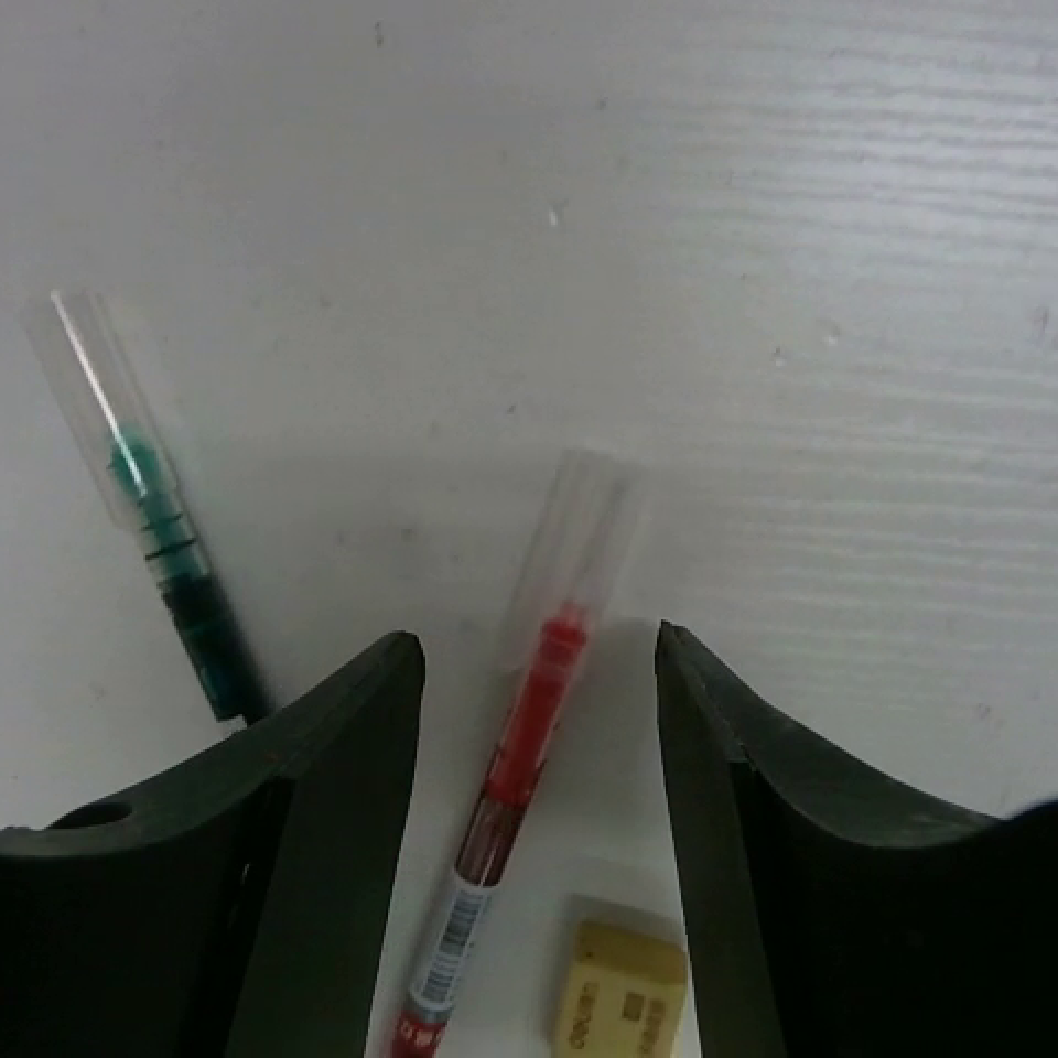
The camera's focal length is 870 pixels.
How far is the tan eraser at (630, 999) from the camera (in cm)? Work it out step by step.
Real size ≈ 2.3 cm
Opposite edges: (560, 984), (681, 1010)
Size in the image = √((681 - 560)² + (1010 - 984)²) = 124 px
Depth = focal length · real size / size in the image = 870 · 2.3 / 124 = 16.1 cm
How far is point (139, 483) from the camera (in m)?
0.161
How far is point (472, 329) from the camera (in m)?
0.152
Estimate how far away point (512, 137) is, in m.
0.145
